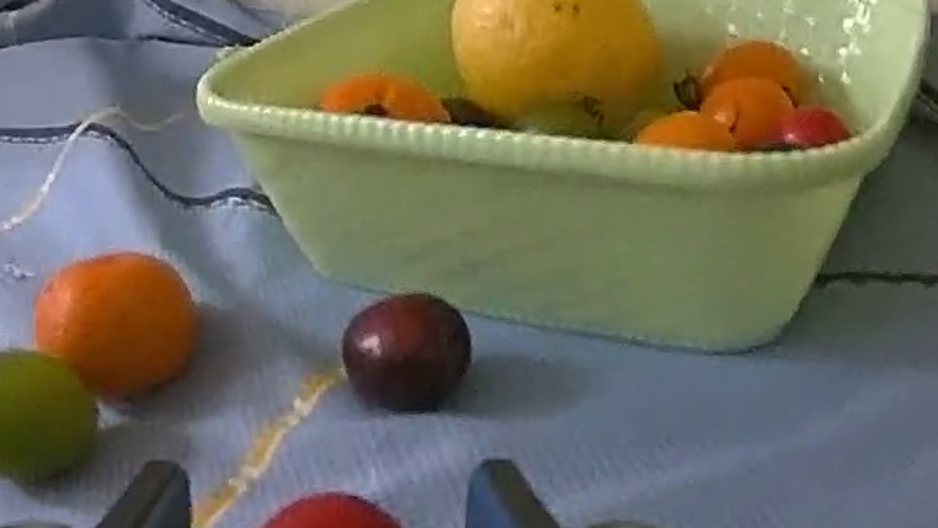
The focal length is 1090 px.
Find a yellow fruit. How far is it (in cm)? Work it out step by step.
Location: (547, 28)
Edges: (451, 26), (657, 37)
Apparent size = sqrt((657 - 451)**2 + (37 - 26)**2) = 206 px
Physical size ~ 6.1 cm
Depth = focal length * physical size / apparent size = 1090 * 6.1 / 206 = 32.3 cm
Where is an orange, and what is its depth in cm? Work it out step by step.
Location: (118, 316)
Edges: (93, 258), (139, 393)
Apparent size = sqrt((139 - 93)**2 + (393 - 258)**2) = 143 px
Physical size ~ 3.2 cm
Depth = focal length * physical size / apparent size = 1090 * 3.2 / 143 = 24.4 cm
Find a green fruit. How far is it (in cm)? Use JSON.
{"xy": [22, 415], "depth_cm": 21.6}
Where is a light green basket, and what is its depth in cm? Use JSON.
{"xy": [554, 232], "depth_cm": 22.4}
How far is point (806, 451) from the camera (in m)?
0.191
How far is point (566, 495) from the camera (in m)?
0.194
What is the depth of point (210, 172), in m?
0.346
